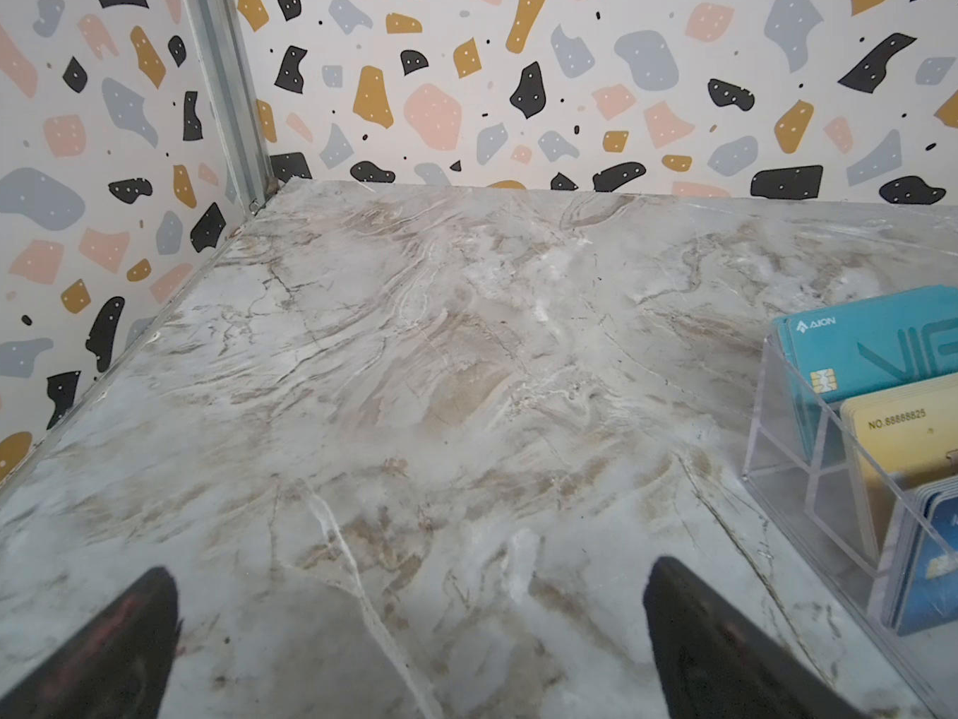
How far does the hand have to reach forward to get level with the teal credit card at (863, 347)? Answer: approx. 10.8 cm
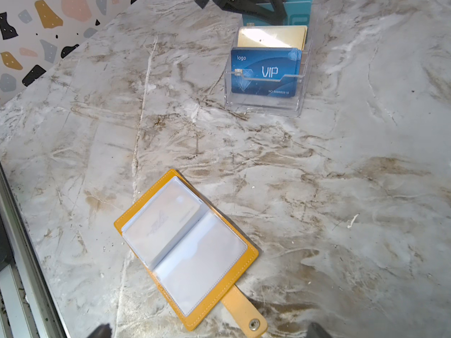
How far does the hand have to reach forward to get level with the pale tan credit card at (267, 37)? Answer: approx. 30.6 cm
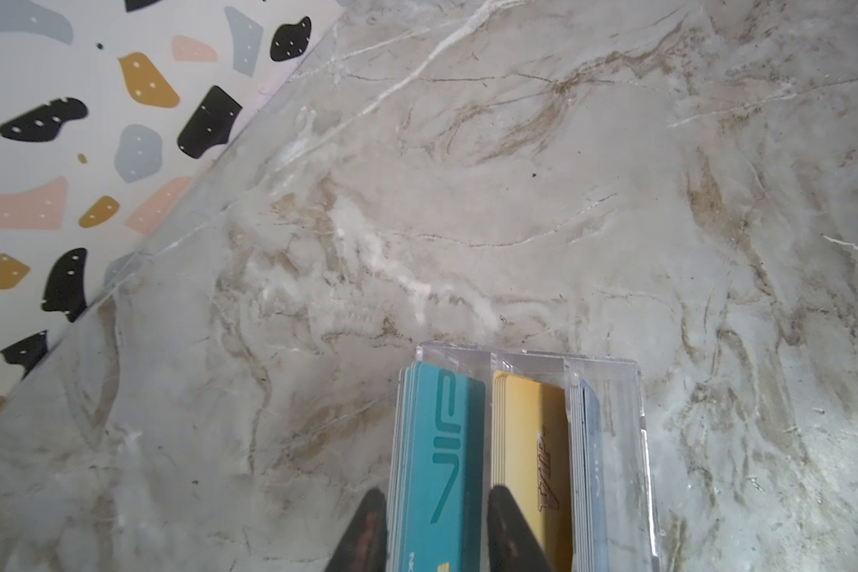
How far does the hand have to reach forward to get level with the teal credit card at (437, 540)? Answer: approx. 3.2 cm
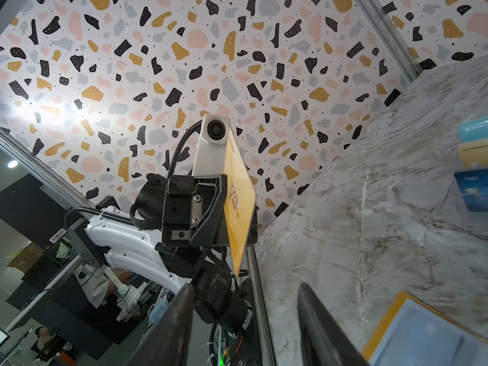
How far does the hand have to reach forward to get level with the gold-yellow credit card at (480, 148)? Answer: approx. 19.1 cm
